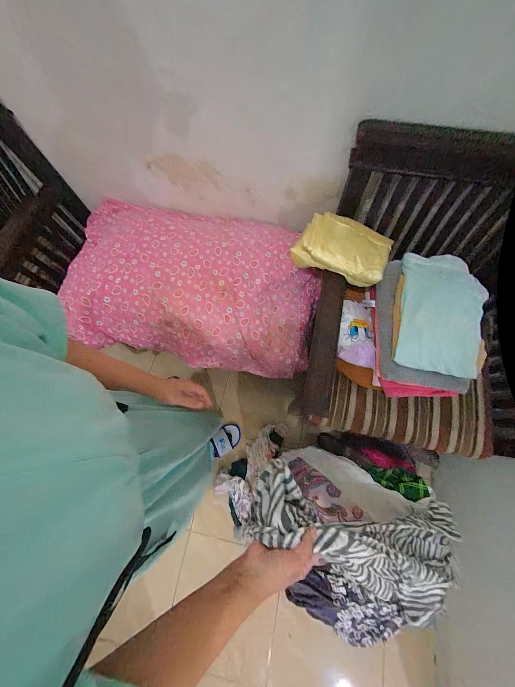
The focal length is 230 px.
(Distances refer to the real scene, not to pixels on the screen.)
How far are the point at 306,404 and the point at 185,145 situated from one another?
42.43 inches

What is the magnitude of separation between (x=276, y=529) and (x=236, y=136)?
808mm

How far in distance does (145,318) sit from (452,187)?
0.896 metres

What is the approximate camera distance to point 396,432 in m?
0.699

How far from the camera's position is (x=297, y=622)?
94.5cm

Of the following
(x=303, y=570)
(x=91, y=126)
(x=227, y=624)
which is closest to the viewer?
(x=227, y=624)

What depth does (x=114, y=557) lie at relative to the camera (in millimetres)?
200

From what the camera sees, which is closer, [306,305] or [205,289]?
[205,289]

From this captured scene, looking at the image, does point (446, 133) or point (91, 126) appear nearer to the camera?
point (446, 133)

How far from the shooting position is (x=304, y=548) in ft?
1.088

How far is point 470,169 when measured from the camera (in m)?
0.554

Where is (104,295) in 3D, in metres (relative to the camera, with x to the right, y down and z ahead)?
(-0.454, -0.142, 0.696)

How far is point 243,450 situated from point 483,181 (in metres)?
1.176

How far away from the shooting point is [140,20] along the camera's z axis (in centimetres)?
43.4

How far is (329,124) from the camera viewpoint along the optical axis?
1.638 feet

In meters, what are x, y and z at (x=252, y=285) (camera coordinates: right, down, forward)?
(-0.015, -0.175, 0.707)

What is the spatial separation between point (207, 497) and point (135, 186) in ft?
4.150

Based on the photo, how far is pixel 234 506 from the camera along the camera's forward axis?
932 mm

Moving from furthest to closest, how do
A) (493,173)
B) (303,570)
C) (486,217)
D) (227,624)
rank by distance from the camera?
(486,217) > (493,173) > (303,570) > (227,624)

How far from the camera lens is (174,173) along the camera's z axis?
0.783 meters

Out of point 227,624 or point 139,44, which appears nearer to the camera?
point 227,624

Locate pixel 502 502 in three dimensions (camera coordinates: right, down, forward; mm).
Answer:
(958, 621, 913)

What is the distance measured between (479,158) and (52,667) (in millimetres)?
952
